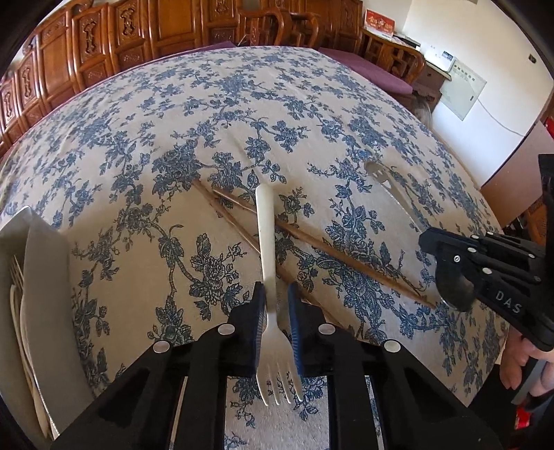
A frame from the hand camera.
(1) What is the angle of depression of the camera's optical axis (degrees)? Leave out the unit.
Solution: 59
